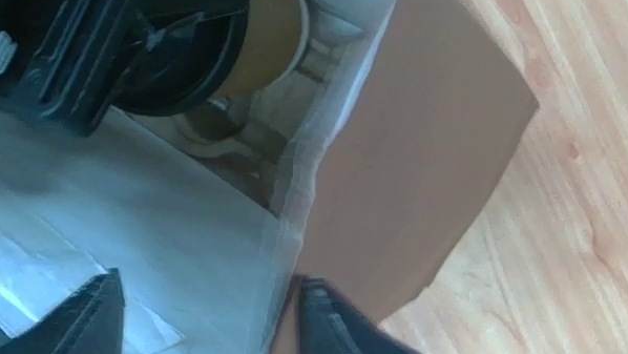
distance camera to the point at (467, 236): 43.0 centimetres
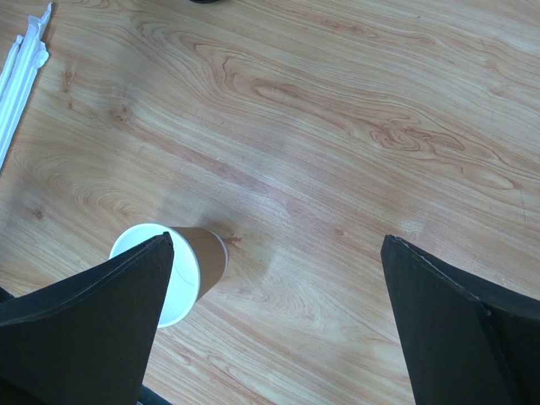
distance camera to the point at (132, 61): 41.2 centimetres
